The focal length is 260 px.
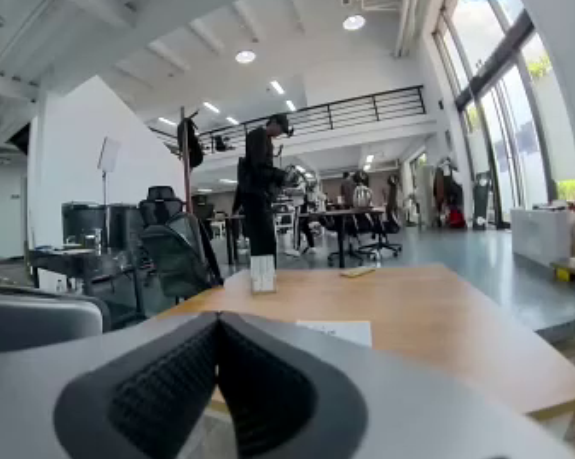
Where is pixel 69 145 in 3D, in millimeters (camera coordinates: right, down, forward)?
(-2810, -1032, 2446)

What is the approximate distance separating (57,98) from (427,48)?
7027mm

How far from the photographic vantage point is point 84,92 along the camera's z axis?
259.6 centimetres

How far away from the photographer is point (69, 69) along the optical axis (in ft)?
5.771

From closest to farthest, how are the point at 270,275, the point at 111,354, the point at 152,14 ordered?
the point at 111,354 → the point at 270,275 → the point at 152,14

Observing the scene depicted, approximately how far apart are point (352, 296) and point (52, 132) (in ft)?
11.686

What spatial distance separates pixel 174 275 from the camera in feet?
4.162

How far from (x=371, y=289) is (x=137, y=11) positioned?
260.3cm

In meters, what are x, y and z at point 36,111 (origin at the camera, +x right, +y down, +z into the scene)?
(-3.254, -1.489, 2.121)

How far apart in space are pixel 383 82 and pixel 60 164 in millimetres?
7021

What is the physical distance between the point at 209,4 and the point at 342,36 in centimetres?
539.3

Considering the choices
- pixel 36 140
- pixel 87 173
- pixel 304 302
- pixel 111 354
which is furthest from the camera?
pixel 87 173

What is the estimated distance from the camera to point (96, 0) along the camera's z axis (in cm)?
110.0

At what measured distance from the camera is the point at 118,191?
345.2 cm

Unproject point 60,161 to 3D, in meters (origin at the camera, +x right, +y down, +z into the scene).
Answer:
(-2.806, -0.785, 2.333)

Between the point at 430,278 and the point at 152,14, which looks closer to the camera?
the point at 430,278

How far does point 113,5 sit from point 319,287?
2.473m

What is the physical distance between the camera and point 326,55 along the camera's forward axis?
18.630 feet

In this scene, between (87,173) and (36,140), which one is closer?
(36,140)

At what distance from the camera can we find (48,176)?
2182mm

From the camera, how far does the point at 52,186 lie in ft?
7.357

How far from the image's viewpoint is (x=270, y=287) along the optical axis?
1041 millimetres
